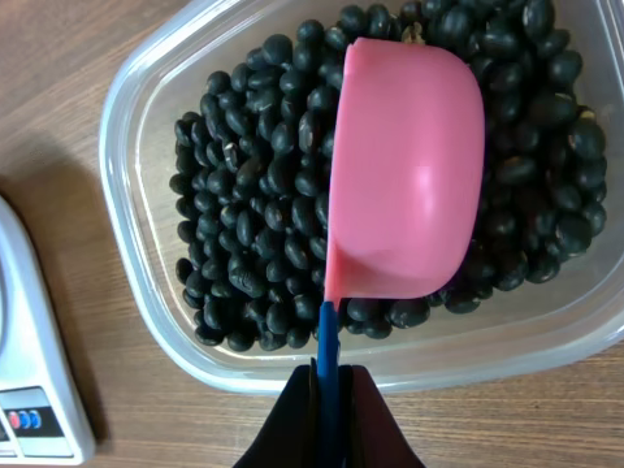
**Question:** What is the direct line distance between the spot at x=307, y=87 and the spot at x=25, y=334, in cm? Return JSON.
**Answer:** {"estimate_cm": 26.5}

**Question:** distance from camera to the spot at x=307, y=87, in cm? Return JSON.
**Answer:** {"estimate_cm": 12.9}

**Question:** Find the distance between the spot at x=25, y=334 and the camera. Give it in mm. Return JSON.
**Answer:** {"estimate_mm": 282}

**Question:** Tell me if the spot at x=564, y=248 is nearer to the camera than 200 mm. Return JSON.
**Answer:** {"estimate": true}

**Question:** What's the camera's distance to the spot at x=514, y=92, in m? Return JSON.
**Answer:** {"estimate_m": 0.109}

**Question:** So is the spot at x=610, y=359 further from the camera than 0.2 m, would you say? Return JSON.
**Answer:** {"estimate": false}

